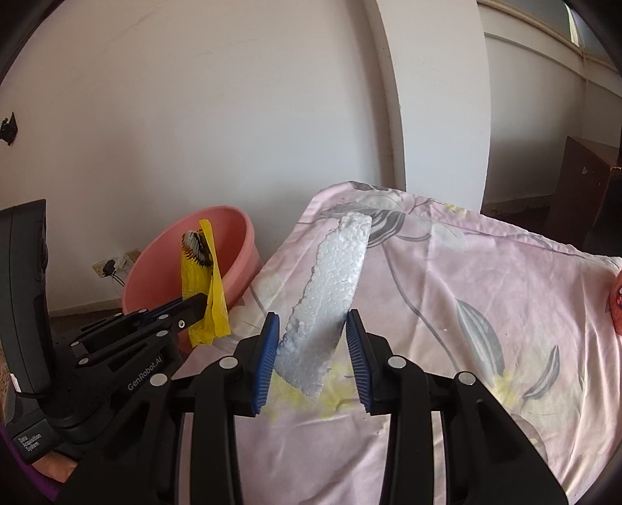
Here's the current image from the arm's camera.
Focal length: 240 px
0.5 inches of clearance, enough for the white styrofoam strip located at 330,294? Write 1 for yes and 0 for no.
0
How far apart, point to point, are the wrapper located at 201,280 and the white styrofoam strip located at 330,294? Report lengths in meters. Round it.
0.11
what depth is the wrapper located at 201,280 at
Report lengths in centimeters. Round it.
17
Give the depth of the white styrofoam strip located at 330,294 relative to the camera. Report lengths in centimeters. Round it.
12
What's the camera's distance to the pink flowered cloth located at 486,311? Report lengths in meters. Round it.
0.17
